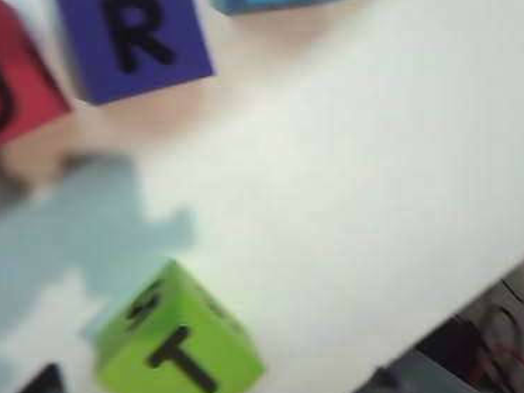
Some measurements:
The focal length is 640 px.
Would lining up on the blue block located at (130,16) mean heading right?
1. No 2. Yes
1.
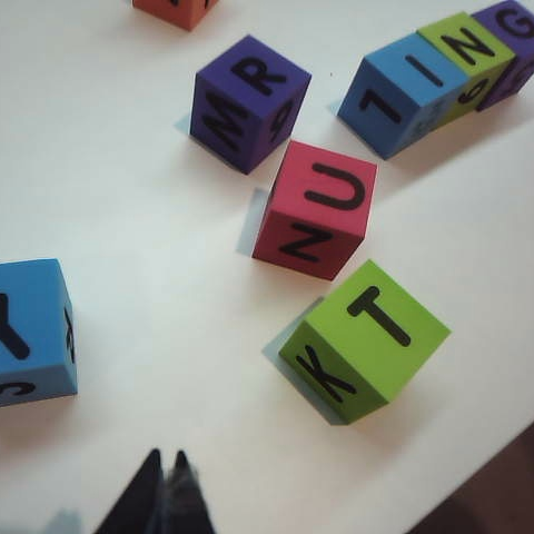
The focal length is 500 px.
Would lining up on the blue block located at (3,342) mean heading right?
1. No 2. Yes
1.
